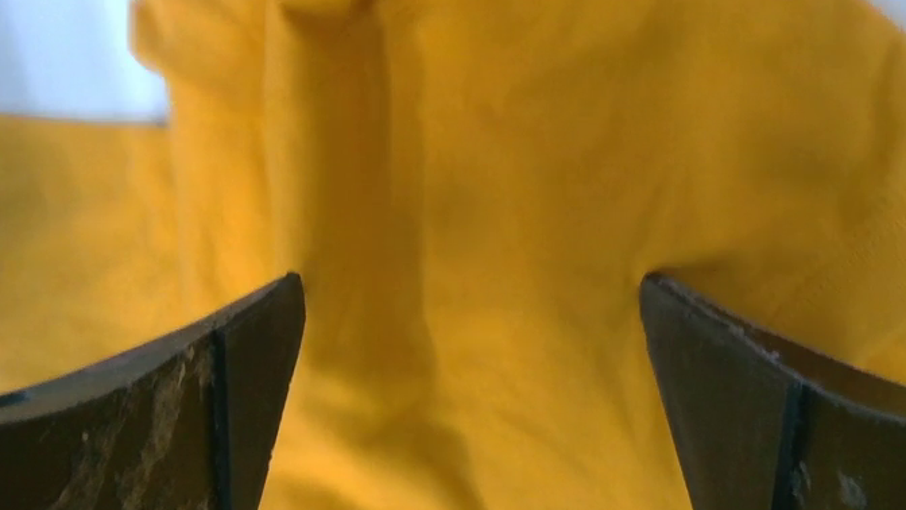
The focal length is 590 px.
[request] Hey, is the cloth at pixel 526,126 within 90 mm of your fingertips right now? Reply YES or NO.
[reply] YES
